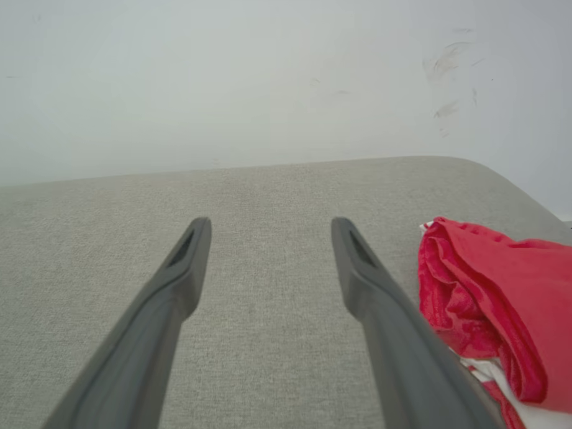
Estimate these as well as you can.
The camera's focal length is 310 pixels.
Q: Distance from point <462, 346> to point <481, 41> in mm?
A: 567 millimetres.
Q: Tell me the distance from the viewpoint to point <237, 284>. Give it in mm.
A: 270 millimetres.
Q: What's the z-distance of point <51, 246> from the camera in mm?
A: 328 millimetres.
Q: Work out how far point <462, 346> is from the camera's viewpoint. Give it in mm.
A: 204 millimetres.
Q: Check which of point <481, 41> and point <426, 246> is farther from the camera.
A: Point <481, 41>.
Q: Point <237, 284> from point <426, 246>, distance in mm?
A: 169 millimetres.
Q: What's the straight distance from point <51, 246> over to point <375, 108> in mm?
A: 577 millimetres.
